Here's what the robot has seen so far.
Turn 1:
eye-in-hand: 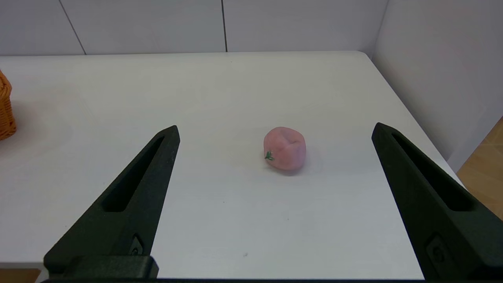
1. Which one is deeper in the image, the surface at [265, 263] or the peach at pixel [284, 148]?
the peach at pixel [284, 148]
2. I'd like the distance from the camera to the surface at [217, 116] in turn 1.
47.0 cm
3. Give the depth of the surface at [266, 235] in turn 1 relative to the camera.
30.7 cm
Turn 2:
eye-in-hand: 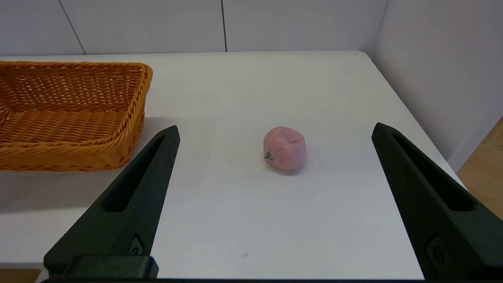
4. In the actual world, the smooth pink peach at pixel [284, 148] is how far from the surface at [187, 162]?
14.8 cm
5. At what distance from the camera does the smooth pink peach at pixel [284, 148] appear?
35.3 cm
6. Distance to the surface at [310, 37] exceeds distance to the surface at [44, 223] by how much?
29.5 cm
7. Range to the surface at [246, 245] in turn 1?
29.8 cm
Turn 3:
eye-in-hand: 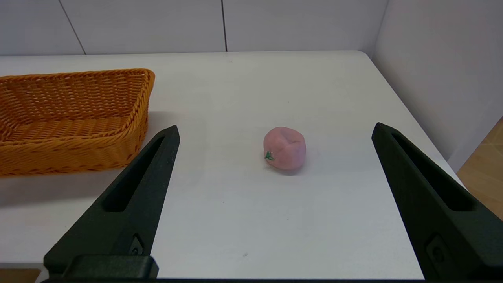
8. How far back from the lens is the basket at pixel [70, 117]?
47.5 cm
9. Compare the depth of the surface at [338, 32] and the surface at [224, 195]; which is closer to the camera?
the surface at [224, 195]
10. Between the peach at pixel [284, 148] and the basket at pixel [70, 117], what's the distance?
40.7 cm
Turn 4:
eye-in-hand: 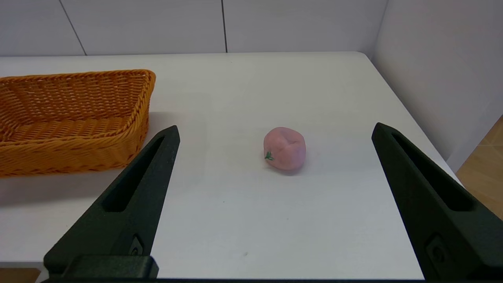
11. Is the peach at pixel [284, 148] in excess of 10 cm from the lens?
yes
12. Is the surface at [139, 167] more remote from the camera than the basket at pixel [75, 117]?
no
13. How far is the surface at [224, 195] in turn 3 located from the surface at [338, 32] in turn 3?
51.6 cm
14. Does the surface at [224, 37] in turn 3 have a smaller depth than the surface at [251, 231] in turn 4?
no
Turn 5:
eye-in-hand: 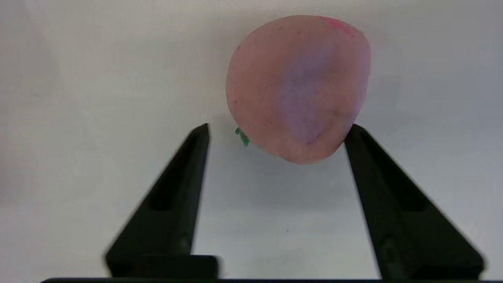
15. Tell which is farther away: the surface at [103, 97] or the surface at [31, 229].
the surface at [31, 229]
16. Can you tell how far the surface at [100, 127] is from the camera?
17.0 cm
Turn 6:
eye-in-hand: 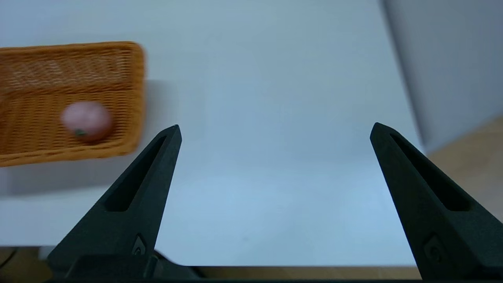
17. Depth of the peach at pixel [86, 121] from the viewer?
36.6 cm
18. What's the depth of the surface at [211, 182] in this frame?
41.9 cm
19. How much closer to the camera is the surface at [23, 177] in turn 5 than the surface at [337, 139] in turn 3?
24.3 cm
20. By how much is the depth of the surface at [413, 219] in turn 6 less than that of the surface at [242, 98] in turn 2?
41.7 cm
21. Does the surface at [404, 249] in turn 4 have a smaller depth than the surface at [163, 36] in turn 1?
yes
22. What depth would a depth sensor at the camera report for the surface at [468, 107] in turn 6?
38.7 cm
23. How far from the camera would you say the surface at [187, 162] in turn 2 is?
39.3 cm
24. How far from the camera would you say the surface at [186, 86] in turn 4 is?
54.5 cm
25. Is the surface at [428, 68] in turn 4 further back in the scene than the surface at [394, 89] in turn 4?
no
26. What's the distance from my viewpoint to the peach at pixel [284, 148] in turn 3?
35.3 cm
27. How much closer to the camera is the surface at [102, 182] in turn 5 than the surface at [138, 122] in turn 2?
20.7 cm
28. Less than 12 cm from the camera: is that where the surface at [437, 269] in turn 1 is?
yes
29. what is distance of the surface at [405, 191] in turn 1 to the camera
9.3 cm
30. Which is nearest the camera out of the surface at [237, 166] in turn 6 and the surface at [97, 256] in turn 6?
the surface at [97, 256] in turn 6
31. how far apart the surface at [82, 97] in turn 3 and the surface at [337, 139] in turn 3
46.1 cm
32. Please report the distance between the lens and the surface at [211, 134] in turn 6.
44.9 cm
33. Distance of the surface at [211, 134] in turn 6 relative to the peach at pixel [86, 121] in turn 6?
19.9 cm
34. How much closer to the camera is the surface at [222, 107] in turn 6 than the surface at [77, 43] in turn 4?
17.6 cm
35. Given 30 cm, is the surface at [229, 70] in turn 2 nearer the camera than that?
no
